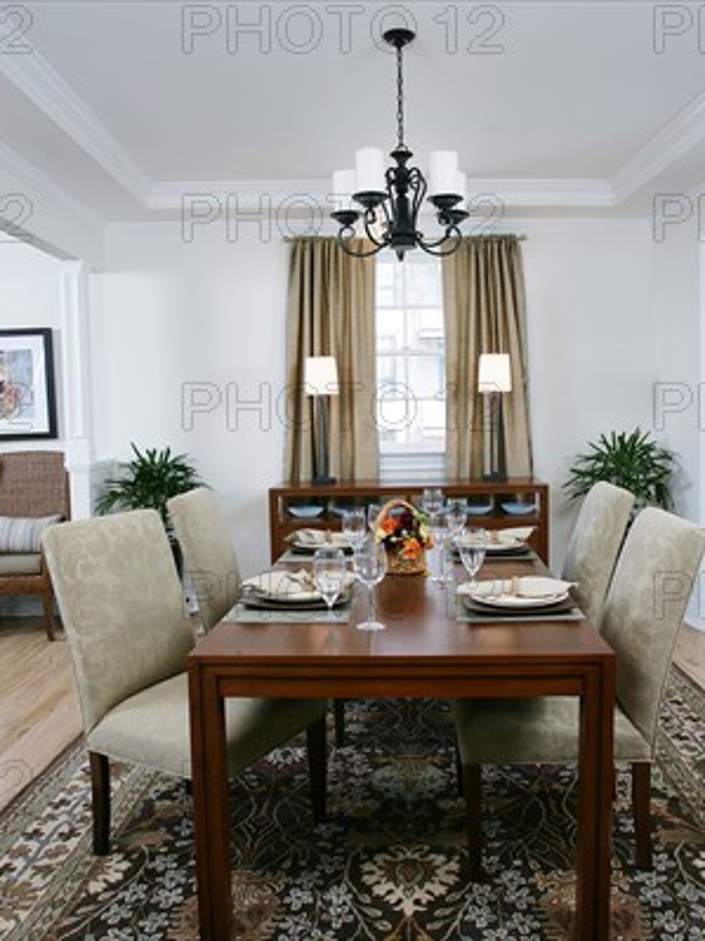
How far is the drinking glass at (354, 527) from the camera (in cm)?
259.8
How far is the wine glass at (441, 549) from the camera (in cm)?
283.4
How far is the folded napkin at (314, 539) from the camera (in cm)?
319.3
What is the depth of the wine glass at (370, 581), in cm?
204.7
